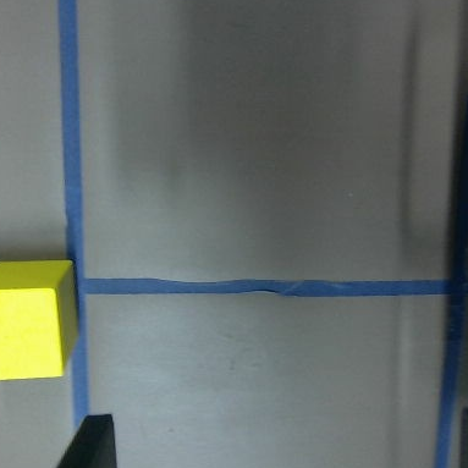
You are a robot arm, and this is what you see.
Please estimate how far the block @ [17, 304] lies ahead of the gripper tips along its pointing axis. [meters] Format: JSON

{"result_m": 0.138}

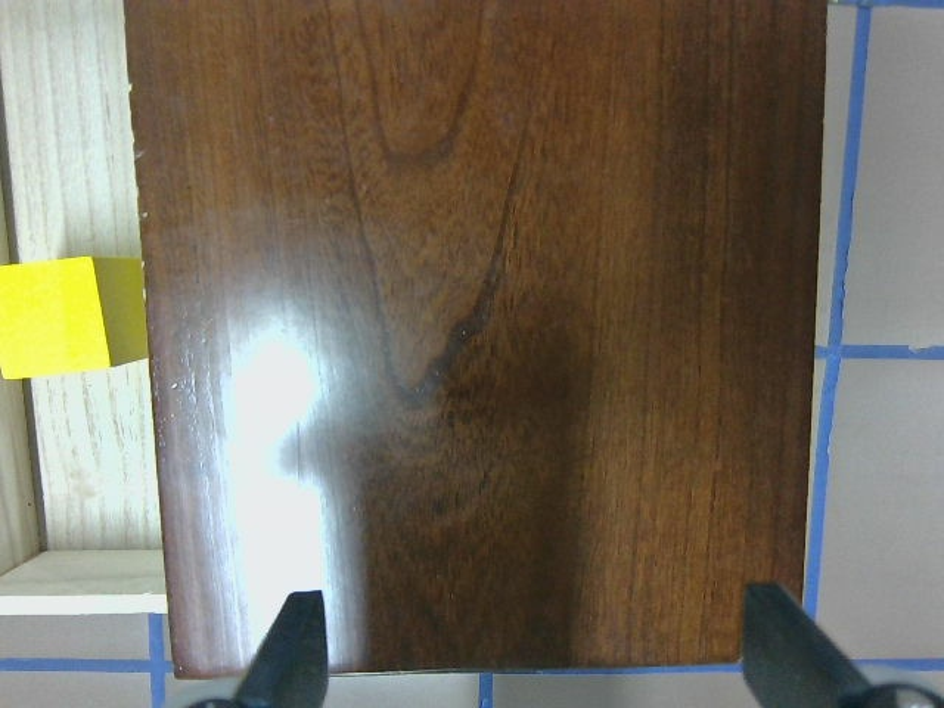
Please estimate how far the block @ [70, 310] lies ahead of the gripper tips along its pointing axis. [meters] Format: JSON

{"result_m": 0.155}

